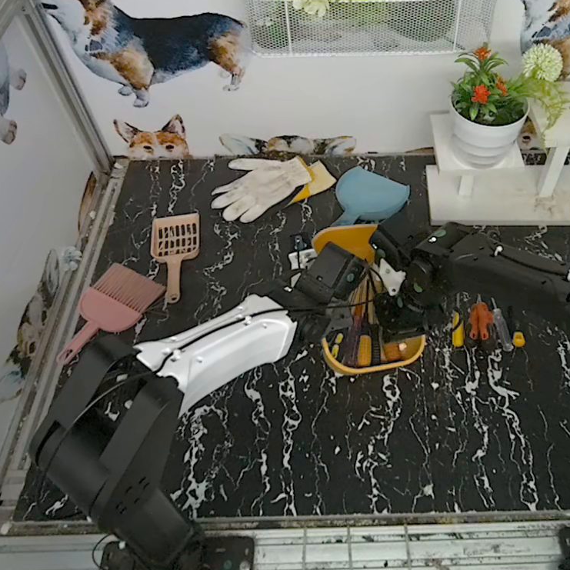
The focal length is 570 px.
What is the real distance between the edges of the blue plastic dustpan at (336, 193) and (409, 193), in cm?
15.1
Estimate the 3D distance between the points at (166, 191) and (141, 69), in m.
0.248
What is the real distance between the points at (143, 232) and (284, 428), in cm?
48.4
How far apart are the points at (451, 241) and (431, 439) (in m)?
0.341
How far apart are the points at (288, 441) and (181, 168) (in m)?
0.629
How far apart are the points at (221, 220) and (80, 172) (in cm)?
34.9
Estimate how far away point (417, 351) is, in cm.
89.7
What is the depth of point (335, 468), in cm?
83.6
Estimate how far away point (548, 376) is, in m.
0.923
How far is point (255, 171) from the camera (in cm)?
118.3
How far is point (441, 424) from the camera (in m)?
0.875
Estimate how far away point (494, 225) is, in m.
1.124
